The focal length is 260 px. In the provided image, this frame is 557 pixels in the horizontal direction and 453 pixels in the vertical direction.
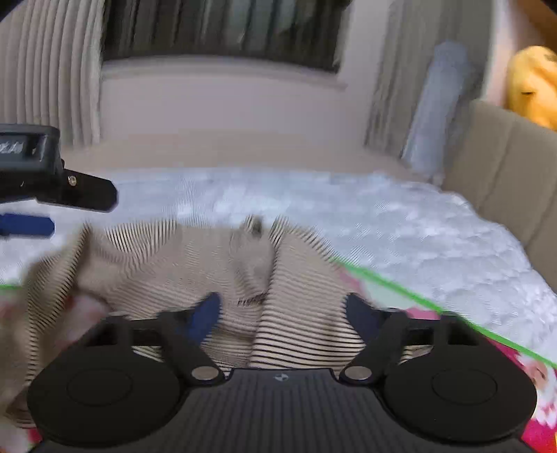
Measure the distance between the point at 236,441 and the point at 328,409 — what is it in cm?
2.0

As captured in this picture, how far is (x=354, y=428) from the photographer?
3.9 centimetres

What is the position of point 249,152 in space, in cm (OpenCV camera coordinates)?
(-13.0, -33.9, 100.7)

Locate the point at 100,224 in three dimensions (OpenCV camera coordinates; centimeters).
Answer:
(-25.4, -1.7, 30.1)

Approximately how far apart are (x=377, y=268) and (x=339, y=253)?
5.3cm

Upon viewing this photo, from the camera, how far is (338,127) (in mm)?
1368

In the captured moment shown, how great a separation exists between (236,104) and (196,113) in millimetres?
205

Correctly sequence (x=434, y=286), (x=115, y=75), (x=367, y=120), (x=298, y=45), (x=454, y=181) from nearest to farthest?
(x=434, y=286)
(x=454, y=181)
(x=115, y=75)
(x=298, y=45)
(x=367, y=120)

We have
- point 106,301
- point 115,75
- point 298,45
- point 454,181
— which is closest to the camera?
point 106,301

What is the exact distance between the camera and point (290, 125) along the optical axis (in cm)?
130.3

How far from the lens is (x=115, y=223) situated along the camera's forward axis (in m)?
0.308

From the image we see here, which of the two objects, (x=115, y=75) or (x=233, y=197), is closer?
(x=233, y=197)

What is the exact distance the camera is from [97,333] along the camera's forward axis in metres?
0.066

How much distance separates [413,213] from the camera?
17.89 inches

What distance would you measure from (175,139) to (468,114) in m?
1.175

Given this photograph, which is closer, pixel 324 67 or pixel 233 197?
pixel 233 197

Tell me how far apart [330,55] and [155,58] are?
929 mm

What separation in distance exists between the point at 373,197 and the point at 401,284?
24.2cm

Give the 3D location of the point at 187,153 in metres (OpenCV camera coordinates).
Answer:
(-0.359, -0.314, 0.915)

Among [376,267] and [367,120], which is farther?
[367,120]

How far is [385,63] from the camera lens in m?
1.117

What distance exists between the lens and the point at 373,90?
126.8 centimetres

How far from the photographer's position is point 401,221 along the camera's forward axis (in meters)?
0.428
